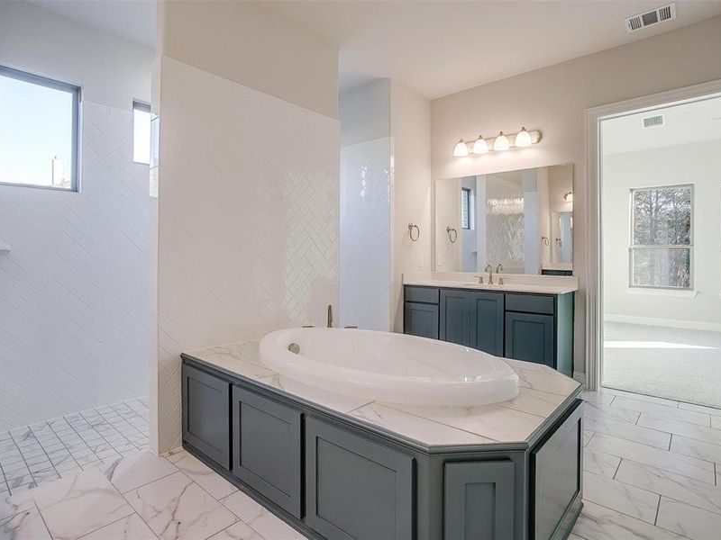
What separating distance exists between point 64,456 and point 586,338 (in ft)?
12.6

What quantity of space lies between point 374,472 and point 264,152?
82.8 inches

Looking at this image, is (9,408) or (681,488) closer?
(681,488)

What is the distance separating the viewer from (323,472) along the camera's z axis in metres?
1.56

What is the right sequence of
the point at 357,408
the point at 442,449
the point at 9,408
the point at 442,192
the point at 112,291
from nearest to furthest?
1. the point at 442,449
2. the point at 357,408
3. the point at 9,408
4. the point at 112,291
5. the point at 442,192

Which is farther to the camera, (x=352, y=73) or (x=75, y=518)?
(x=352, y=73)

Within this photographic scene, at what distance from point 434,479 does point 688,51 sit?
3617 mm

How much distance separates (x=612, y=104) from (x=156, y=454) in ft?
13.5

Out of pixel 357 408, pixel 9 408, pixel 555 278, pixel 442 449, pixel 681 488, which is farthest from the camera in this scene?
pixel 555 278

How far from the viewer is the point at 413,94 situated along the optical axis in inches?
167

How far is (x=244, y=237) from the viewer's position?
263cm

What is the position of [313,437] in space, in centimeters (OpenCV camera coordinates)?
(-18, 65, 159)

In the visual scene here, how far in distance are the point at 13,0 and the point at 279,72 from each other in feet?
5.82

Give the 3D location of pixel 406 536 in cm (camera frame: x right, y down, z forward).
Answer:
(14, 84, 130)

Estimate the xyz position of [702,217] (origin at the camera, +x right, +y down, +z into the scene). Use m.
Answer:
(4.92, -0.76, 6.11)

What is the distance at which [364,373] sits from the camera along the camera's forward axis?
1637mm

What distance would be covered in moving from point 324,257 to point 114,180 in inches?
67.5

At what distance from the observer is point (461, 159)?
4262mm

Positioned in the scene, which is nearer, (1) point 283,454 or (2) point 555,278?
(1) point 283,454

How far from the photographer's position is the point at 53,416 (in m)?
2.81

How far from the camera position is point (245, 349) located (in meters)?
2.42

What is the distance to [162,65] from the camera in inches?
86.9

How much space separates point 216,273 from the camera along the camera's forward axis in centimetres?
247
